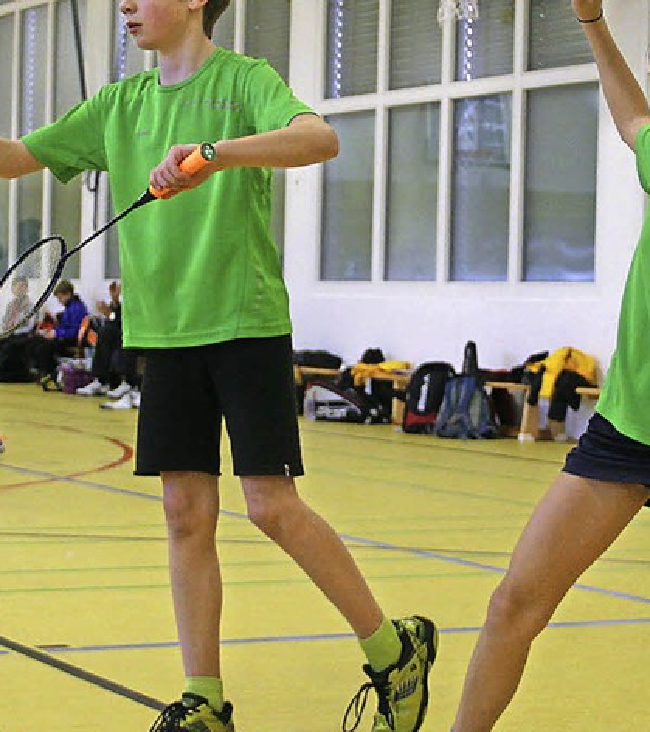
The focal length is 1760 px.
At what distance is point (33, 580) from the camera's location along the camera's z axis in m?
6.54

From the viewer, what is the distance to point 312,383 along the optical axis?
17.2m

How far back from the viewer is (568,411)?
15468mm

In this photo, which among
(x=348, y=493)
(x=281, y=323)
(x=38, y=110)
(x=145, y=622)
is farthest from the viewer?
(x=38, y=110)

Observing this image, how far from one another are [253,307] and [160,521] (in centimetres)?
469

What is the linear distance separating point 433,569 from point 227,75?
3.54 m

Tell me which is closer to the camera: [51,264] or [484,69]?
[51,264]

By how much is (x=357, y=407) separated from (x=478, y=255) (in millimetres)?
1867

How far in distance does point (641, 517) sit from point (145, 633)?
4.34 m

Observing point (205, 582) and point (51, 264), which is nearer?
point (205, 582)

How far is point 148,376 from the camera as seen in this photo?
410cm

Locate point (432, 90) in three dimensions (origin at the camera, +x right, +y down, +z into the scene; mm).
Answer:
(1047, -2690, 17275)

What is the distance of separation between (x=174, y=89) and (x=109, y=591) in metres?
2.75

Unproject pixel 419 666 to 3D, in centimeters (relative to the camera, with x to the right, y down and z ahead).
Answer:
(22, 71, 415)

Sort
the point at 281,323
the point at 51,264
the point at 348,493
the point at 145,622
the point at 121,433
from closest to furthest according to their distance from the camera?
the point at 281,323
the point at 51,264
the point at 145,622
the point at 348,493
the point at 121,433

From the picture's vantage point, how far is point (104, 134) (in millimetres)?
4177

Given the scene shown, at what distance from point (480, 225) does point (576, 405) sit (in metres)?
2.54

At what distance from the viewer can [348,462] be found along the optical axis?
40.7ft

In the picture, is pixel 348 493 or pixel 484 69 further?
pixel 484 69

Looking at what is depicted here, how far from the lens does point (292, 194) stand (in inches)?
763

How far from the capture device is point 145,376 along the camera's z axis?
4.12 m

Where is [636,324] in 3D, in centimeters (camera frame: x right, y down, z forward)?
(59, -8, 333)

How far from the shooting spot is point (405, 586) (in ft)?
21.9
